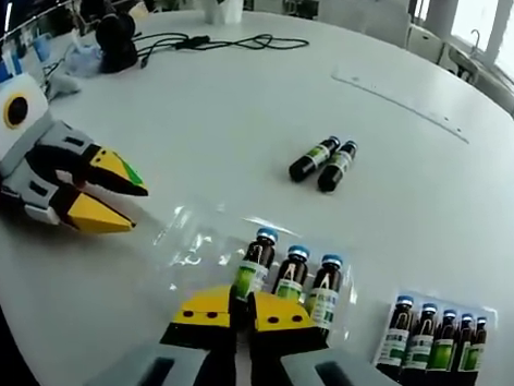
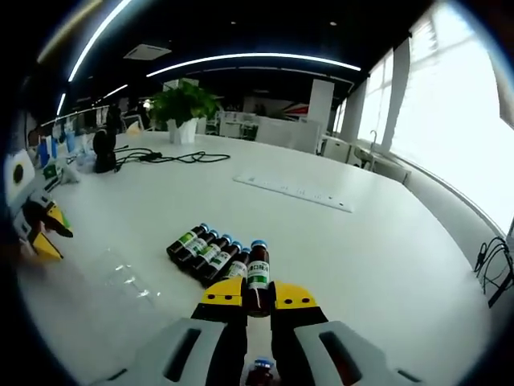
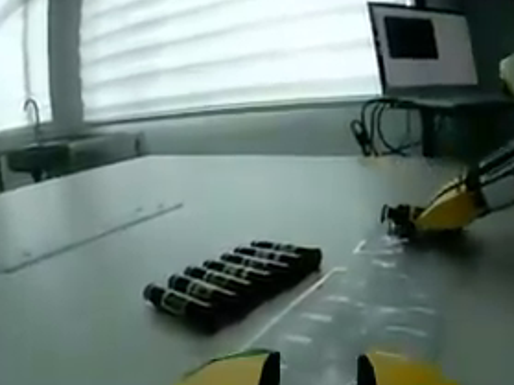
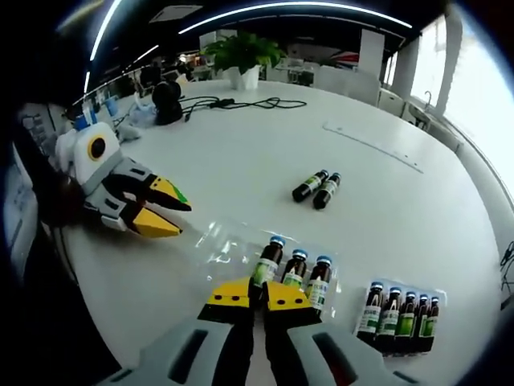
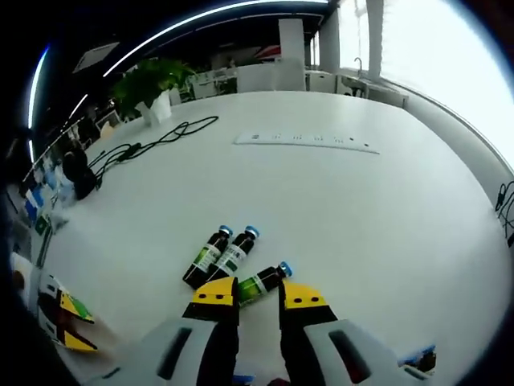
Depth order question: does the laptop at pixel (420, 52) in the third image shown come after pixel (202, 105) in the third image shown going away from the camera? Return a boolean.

false

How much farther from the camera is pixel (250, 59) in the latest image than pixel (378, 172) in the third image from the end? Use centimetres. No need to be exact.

317 centimeters

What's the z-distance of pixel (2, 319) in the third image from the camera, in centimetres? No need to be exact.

roughly 33 centimeters

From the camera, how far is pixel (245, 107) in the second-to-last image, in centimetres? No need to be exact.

roughly 49 centimeters

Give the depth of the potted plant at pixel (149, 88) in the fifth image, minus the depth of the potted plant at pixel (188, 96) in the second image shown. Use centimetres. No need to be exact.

-17 centimeters

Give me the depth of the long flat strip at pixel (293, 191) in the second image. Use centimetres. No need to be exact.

roughly 40 centimeters

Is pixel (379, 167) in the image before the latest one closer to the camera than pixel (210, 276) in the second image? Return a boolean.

false

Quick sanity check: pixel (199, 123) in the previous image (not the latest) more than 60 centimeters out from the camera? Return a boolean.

false

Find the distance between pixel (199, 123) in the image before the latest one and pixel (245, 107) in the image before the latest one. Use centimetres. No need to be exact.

roughly 17 centimeters

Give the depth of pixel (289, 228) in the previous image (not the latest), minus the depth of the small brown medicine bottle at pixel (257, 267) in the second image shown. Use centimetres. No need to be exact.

8 centimeters

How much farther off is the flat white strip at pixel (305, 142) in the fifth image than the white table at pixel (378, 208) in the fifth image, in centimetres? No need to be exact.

roughly 12 centimeters

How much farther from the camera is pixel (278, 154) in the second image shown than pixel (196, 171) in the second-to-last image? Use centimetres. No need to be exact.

47 centimeters

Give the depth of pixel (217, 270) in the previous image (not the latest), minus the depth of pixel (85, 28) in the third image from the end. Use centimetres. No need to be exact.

-214 centimeters

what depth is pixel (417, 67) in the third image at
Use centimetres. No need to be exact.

roughly 96 centimeters

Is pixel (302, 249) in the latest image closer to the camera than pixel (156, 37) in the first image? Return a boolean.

true

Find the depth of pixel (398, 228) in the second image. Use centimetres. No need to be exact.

roughly 31 centimeters

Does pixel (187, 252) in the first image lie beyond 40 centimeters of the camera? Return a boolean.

false

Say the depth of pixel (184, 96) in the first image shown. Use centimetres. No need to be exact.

roughly 31 centimeters

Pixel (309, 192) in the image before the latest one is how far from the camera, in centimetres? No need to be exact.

roughly 21 centimeters

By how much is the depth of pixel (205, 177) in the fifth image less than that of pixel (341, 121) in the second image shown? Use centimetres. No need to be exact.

458 centimeters

